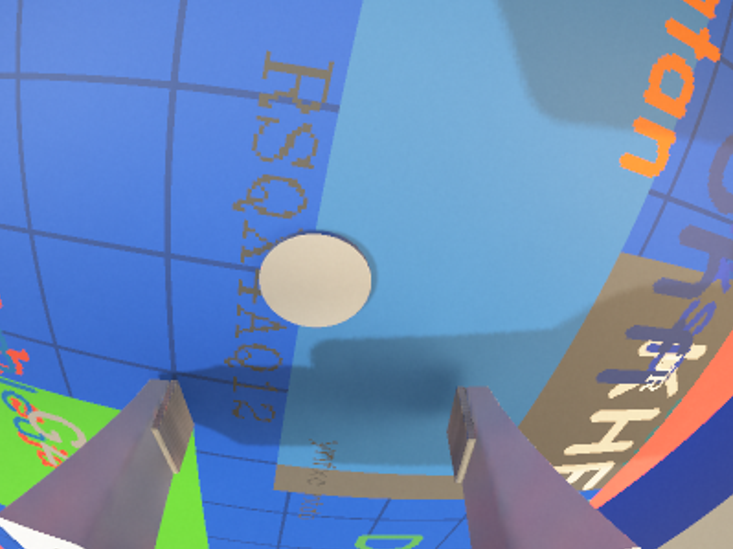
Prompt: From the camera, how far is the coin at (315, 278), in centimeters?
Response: Roughly 8.3 cm from the viewpoint.

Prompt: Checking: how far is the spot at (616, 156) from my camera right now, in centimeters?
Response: Close to 7.5 cm.

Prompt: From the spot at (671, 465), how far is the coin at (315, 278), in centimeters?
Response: Roughly 290.7 cm.

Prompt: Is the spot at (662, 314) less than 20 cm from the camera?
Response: yep

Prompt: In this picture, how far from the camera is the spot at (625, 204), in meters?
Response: Looks like 0.081 m.

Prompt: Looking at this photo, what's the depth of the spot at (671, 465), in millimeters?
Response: It's roughly 2049 mm from the lens.

